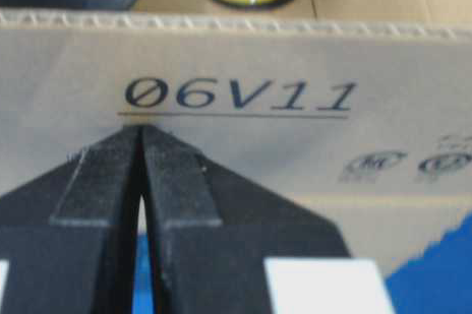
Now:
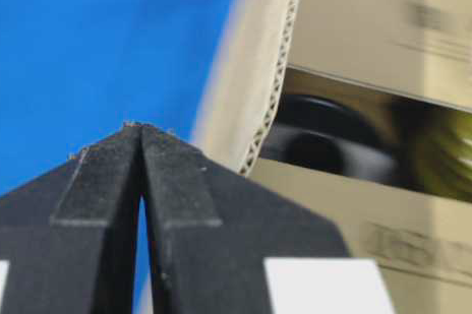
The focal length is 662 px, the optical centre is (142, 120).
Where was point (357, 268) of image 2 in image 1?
on the gripper
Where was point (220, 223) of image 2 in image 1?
on the gripper
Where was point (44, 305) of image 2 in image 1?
on the gripper
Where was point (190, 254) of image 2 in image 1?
on the gripper
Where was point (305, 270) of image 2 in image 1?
on the gripper
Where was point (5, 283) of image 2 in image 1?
on the gripper
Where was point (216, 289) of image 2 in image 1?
on the gripper
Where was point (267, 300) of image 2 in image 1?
on the gripper
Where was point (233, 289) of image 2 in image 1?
on the gripper
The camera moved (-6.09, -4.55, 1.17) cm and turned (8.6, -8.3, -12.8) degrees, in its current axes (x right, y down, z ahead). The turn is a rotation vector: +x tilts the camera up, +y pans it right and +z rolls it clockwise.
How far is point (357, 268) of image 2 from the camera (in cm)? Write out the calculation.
Same point in image 1: it moves with the camera, so can't triangulate
Depth ≈ 8.2 cm
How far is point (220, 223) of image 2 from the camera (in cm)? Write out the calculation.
Same point in image 1: it moves with the camera, so can't triangulate
Depth ≈ 9.7 cm
